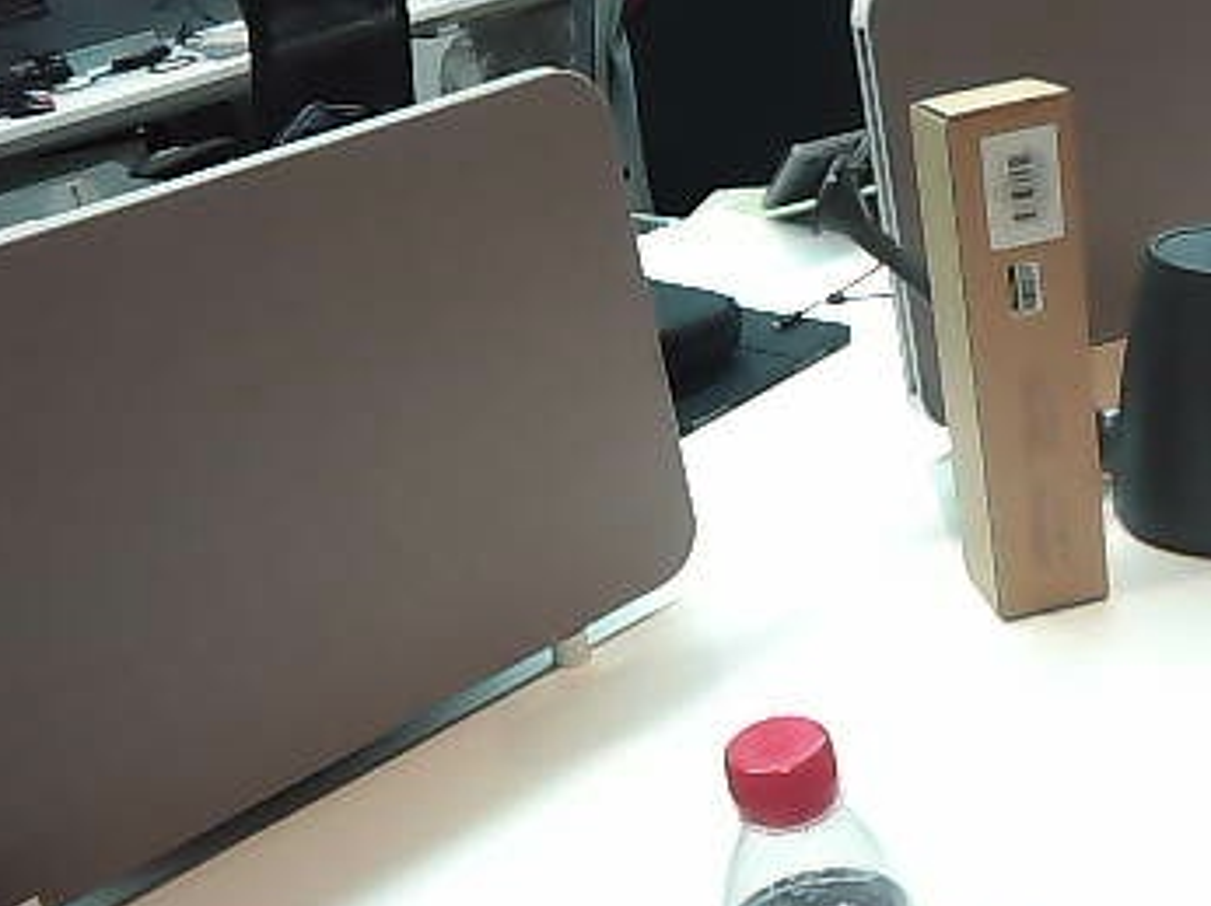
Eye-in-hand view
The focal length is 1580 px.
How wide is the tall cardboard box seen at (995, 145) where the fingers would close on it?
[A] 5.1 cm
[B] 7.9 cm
B

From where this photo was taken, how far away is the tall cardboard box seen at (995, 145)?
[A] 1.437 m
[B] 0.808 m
B

